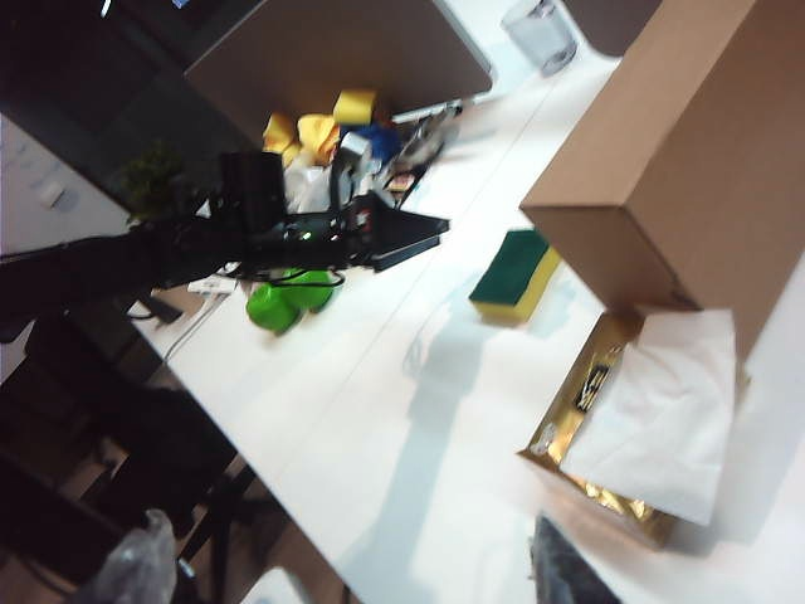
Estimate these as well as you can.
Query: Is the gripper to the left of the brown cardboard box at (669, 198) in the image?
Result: yes
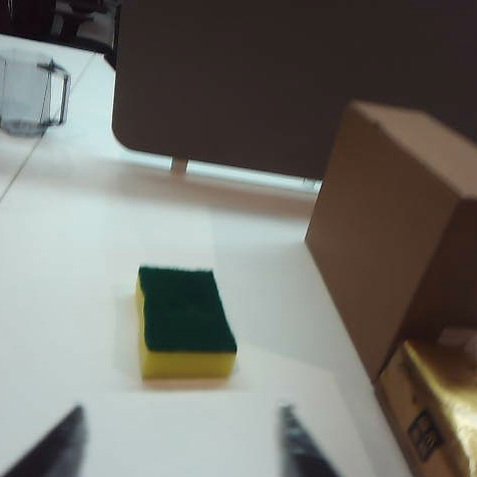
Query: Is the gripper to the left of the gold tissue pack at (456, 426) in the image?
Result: yes
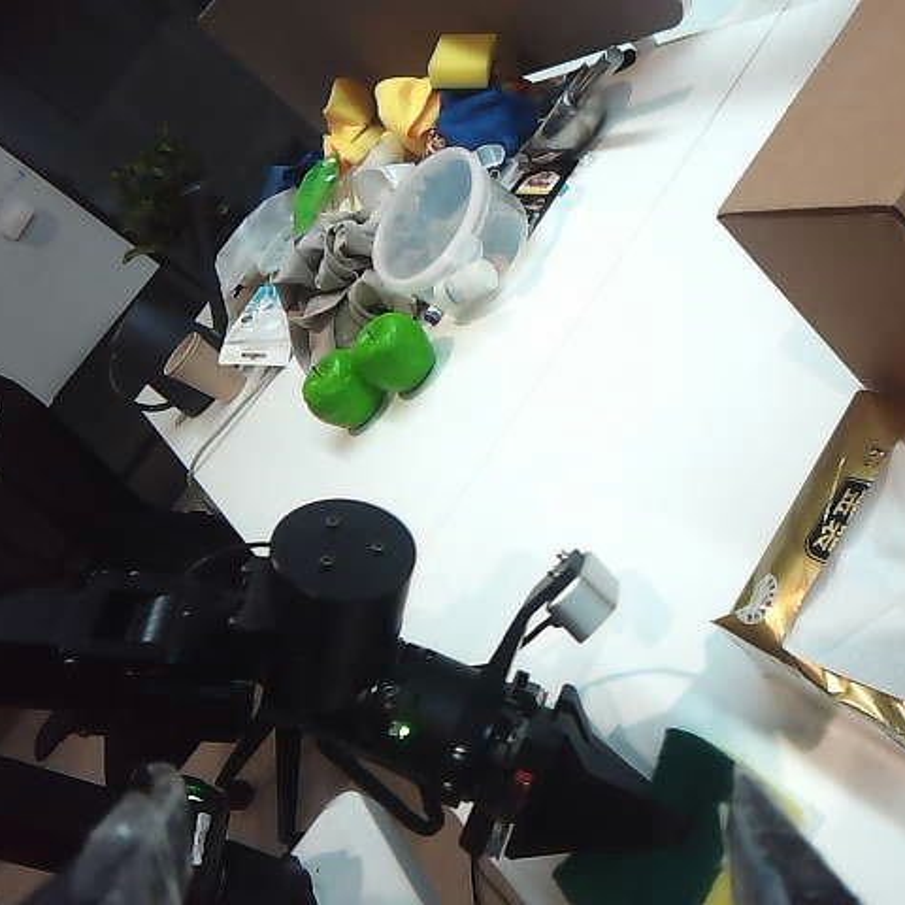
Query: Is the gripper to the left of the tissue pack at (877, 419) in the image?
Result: yes
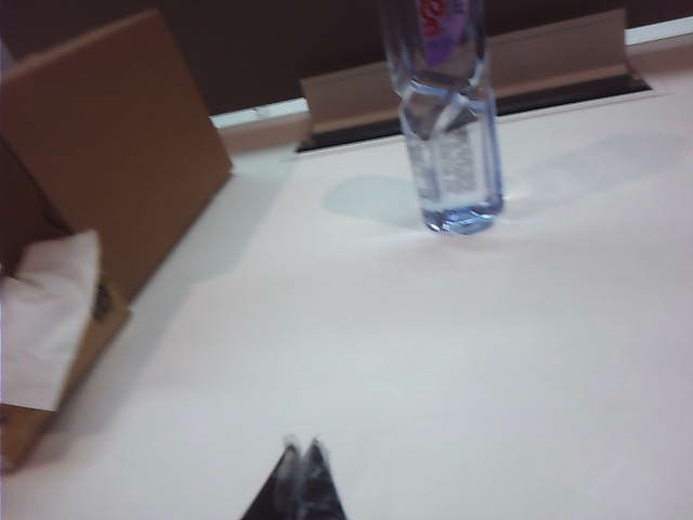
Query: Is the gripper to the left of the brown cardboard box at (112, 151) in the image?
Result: no
